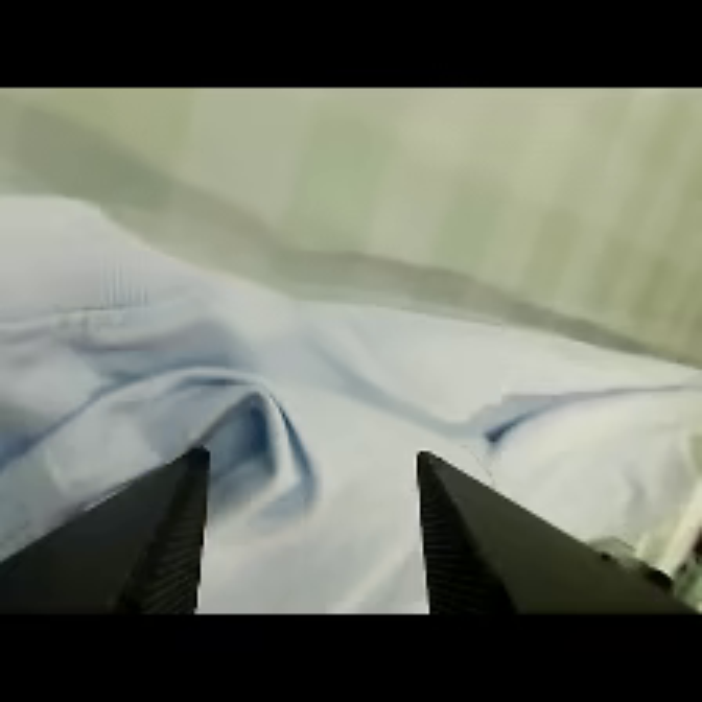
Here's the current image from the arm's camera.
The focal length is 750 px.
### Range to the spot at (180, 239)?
Looks like 19.6 centimeters.

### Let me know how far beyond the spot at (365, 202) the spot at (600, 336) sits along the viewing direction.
Close to 18.8 centimeters.

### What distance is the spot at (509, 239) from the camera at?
Estimated at 31.8 centimeters.

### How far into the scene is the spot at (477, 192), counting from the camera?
It's about 28.7 centimeters away.

